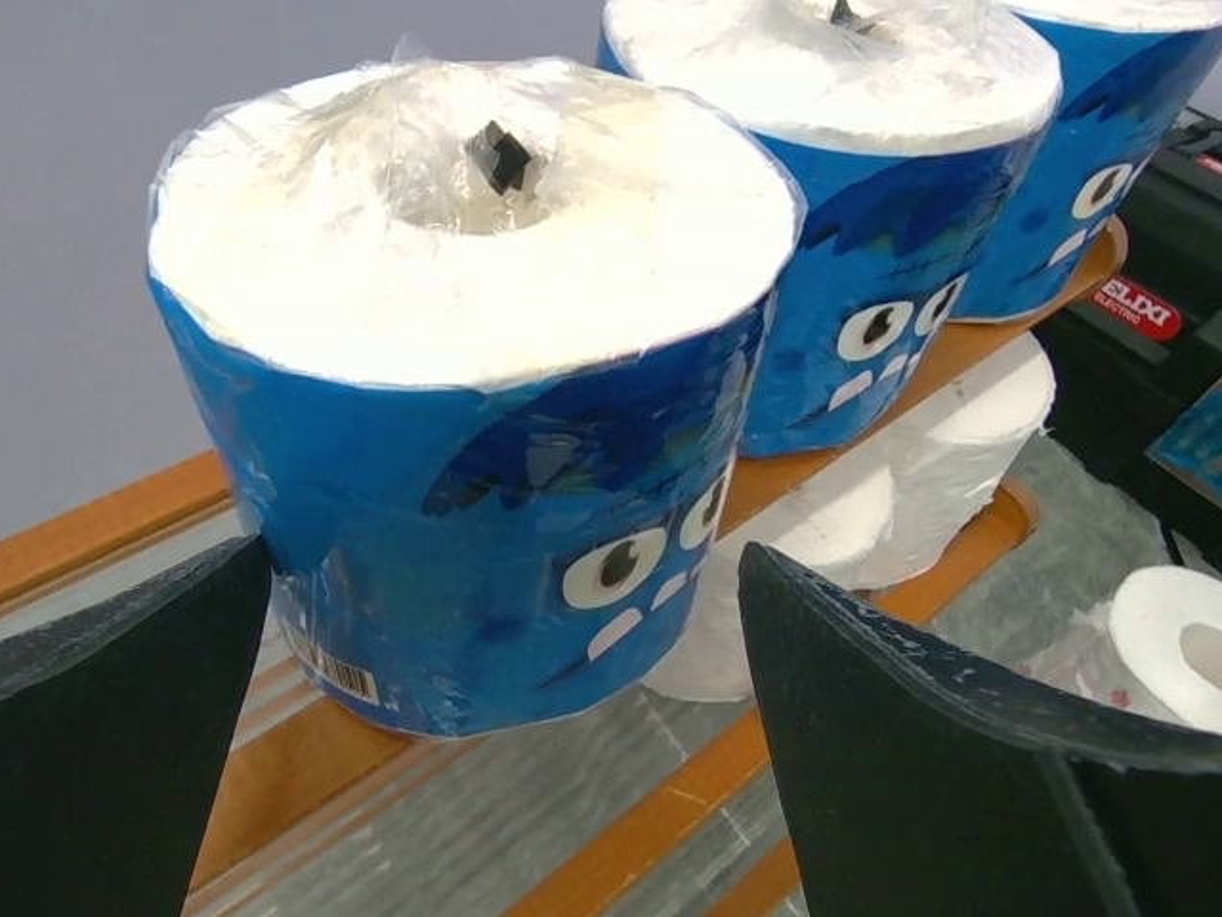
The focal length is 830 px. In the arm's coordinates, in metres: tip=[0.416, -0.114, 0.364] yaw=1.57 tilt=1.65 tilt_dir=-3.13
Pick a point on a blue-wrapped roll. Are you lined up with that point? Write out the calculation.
Blue-wrapped roll: at (472, 247)
Spot straight below the gripper: (500, 560)
Gap right in the picture ≈ -0.006 m
Gap up in the picture ≈ 0.015 m
Picture right, in the arm's axes = (cos(yaw), sin(yaw)) = (cos(1.57), sin(1.57)) = (0.001, 1.000)
Picture up, in the arm's axes = (-sin(yaw), cos(yaw)) = (-1.000, 0.001)
Move = gap right · picture right + gap up · picture up = -0.006 · (0.001, 1.000) + 0.015 · (-1.000, 0.001) = (-0.015, -0.006) m
New position = tip + move = (0.416, -0.114) + (-0.015, -0.006) = (0.401, -0.120) m
Length of the move = √((-0.015)² + (-0.006)²) = 0.016 m
Lined up (within 0.02 m)? 0.016 < 0.02, so yes
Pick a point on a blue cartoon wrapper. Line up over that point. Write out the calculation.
Blue cartoon wrapper: at (1140, 48)
Spot straight below the gripper: (500, 560)
Gap right in the picture ≈ 0.163 m
Gap up in the picture ≈ 0.141 m
Picture right, in the arm's axes = (cos(yaw), sin(yaw)) = (cos(1.57), sin(1.57)) = (0.001, 1.000)
Picture up, in the arm's axes = (-sin(yaw), cos(yaw)) = (-1.000, 0.001)
Move = gap right · picture right + gap up · picture up = 0.163 · (0.001, 1.000) + 0.141 · (-1.000, 0.001) = (-0.141, 0.163) m
New position = tip + move = (0.416, -0.114) + (-0.141, 0.163) = (0.275, 0.049) m
Length of the move = √((-0.141)² + 0.163²) = 0.216 m
Lined up before the move (within 0.02 m)? 0.216 ≥ 0.02, so no
